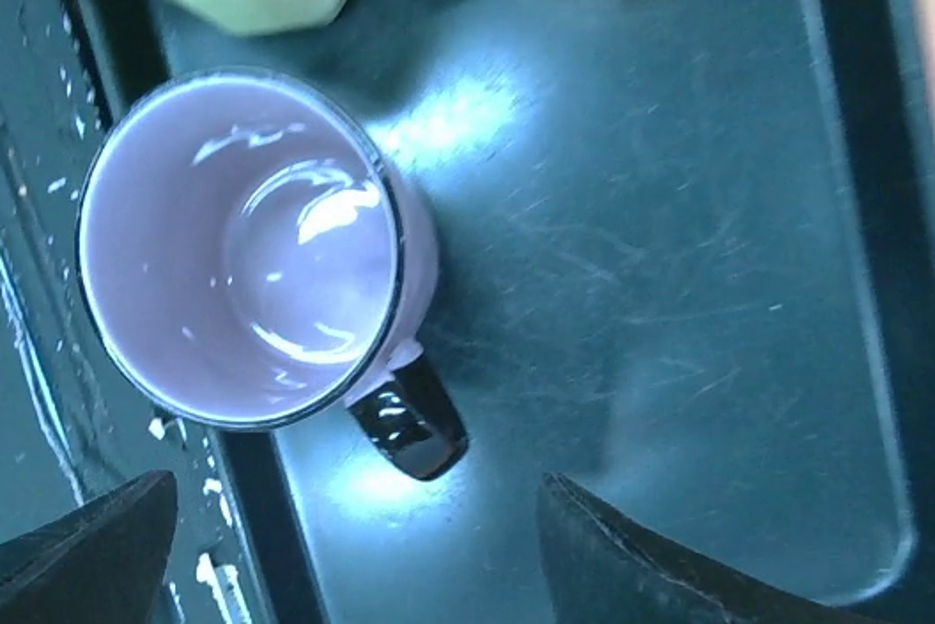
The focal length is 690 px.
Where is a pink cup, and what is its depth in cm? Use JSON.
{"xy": [259, 257], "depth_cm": 25.4}
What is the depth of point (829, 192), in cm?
21.6
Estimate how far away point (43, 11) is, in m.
0.26
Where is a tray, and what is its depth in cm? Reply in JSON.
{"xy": [677, 174], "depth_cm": 22.4}
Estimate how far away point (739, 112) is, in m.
0.22
